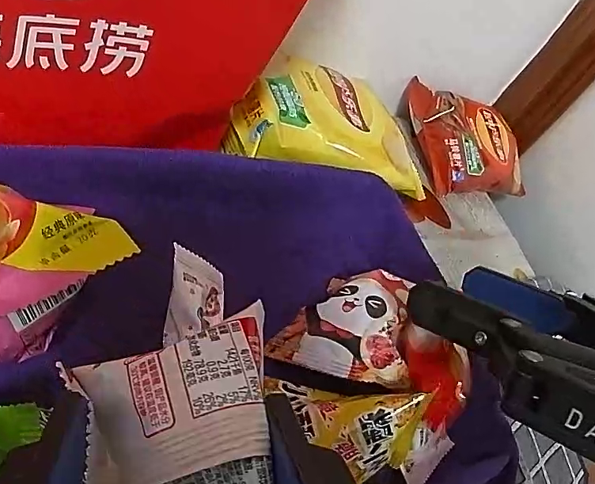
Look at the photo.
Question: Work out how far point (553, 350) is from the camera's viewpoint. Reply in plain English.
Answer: It's roughly 143 millimetres from the lens.

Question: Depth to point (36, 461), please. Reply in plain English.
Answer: Point (36, 461) sits about 72 millimetres away.

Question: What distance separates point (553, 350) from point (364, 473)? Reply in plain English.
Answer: I get 95 millimetres.

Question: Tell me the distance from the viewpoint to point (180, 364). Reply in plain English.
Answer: Estimated at 114 millimetres.

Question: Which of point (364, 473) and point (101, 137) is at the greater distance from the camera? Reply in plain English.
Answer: I'd go with point (101, 137).

